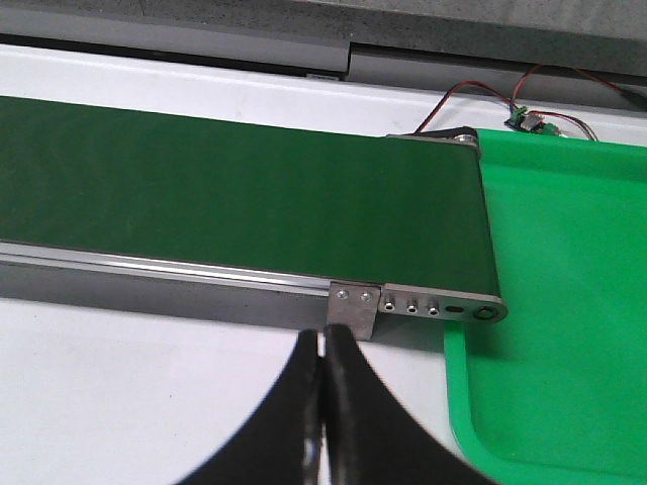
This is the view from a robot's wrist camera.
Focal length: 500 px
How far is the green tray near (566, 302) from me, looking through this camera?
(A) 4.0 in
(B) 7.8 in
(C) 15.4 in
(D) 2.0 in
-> C
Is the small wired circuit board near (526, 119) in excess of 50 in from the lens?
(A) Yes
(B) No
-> B
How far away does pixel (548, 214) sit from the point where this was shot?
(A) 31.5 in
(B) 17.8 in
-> B
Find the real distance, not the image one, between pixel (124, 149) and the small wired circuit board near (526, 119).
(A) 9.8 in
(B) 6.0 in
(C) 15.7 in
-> C
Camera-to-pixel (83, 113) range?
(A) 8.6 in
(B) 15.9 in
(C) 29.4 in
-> B
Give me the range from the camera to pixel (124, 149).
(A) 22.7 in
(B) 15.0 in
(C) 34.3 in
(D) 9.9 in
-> B
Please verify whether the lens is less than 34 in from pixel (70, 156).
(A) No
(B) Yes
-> B
